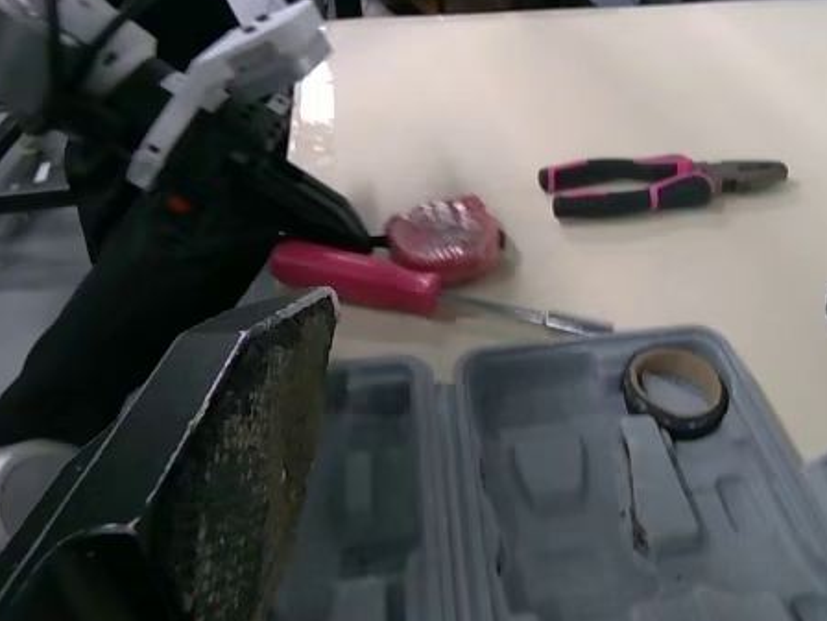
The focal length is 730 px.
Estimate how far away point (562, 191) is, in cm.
44.0
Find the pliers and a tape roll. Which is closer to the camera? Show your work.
Pliers: pixel (682, 182), depth ≈ 42.3 cm
Tape roll: pixel (669, 363), depth ≈ 30.7 cm
Compare the depths: 30.7 < 42.3
Closer: tape roll
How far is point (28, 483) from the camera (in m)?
0.320
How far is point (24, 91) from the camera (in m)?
0.305
